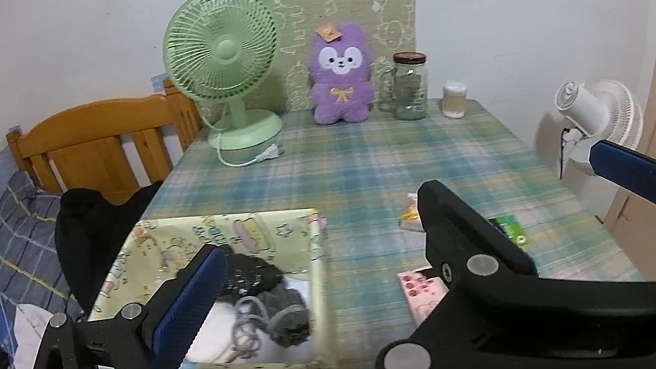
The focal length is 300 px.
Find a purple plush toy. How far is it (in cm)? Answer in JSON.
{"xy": [343, 92], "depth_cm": 62.7}
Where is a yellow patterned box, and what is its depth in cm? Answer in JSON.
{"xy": [288, 239], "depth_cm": 27.6}
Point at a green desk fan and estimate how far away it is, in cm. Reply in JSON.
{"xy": [219, 39], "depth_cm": 44.6}
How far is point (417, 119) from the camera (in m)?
0.662
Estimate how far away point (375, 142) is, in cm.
57.8
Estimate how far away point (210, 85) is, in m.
0.485
